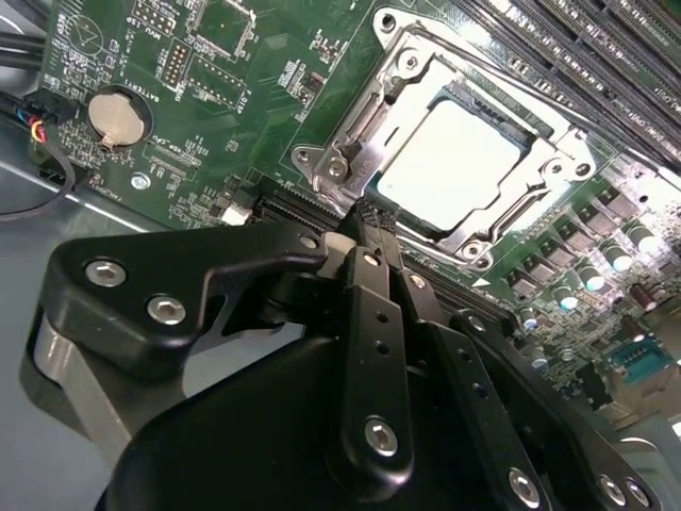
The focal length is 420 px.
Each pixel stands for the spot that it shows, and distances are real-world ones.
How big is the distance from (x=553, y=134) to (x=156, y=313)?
0.15 m

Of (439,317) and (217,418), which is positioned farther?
(439,317)

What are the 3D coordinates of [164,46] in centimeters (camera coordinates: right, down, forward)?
(-6.0, -7.1, 14.4)

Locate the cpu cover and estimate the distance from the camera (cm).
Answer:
[415, 89], 14.2 cm

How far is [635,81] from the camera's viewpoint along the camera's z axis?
0.14 metres

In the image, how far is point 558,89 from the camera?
145 millimetres

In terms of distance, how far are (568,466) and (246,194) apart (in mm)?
126

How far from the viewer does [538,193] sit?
6.53 inches

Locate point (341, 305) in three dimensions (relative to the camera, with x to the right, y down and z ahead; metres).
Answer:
(0.001, 0.012, 0.099)

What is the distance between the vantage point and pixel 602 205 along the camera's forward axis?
0.562 feet

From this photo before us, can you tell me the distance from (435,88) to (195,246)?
0.322 ft

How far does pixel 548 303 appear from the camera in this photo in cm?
20.6

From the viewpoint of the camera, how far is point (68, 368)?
0.231 feet

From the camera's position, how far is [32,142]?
6.56 inches

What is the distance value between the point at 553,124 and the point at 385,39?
0.224 feet

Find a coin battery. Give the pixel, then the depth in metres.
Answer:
(115, 118), 0.153 metres

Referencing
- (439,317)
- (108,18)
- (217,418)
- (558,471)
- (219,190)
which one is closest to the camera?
(217,418)

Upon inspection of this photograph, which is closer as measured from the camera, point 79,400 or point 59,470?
point 79,400

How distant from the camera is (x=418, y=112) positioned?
0.479ft
